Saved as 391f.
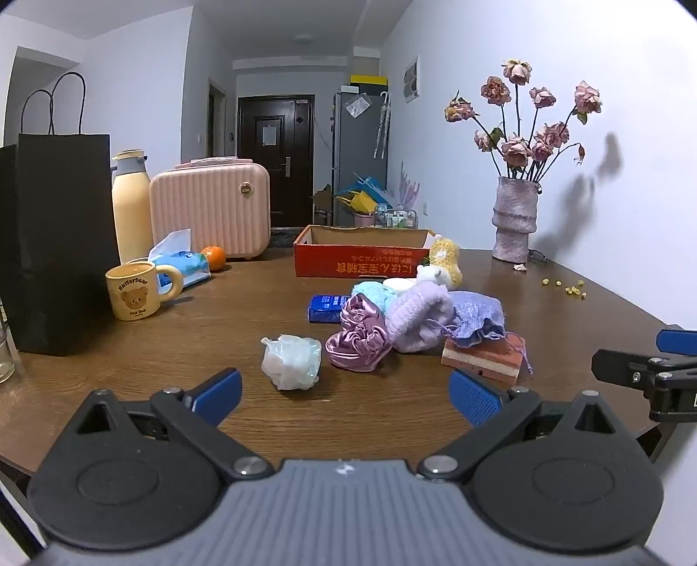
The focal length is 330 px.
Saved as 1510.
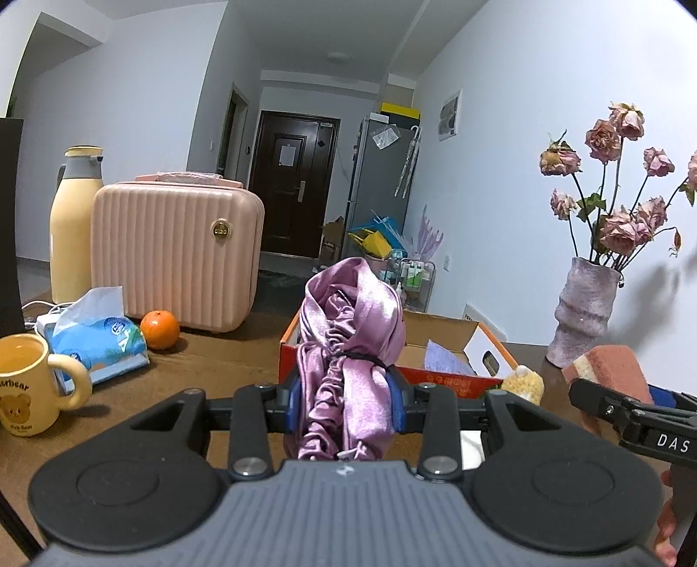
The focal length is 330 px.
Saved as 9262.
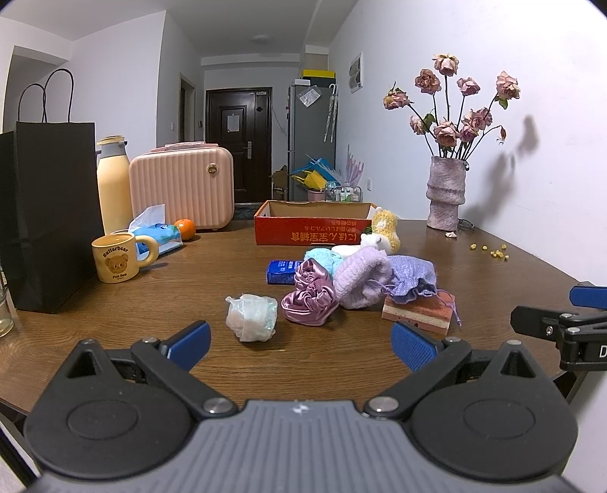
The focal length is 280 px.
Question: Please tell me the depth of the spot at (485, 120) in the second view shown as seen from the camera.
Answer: 60.3 inches.

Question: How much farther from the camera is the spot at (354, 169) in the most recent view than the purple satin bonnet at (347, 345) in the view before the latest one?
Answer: 94.9 inches.

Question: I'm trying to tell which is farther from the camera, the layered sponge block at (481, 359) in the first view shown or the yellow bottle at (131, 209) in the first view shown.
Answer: The yellow bottle.

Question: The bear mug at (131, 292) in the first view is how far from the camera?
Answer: 17.6 inches.

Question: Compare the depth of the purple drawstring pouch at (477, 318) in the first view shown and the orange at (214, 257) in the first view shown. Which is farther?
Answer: The orange.

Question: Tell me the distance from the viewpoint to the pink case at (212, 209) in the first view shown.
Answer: 28.3 inches.

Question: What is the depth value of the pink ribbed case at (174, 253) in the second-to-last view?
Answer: 18.0 inches.

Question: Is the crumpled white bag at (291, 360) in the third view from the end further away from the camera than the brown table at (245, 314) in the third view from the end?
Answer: No.

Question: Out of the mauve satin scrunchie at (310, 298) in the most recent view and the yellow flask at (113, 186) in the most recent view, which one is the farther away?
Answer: The yellow flask.

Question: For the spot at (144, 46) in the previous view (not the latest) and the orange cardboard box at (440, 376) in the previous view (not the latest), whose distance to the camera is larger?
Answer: The spot at (144, 46) in the previous view (not the latest).

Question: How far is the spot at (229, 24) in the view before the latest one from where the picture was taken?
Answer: 84.2 inches.

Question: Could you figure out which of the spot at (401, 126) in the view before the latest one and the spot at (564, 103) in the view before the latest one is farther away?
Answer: The spot at (401, 126) in the view before the latest one.

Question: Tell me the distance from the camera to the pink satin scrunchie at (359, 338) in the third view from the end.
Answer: 14.4 inches.

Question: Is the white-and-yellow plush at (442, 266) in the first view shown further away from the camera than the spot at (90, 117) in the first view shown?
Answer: No.

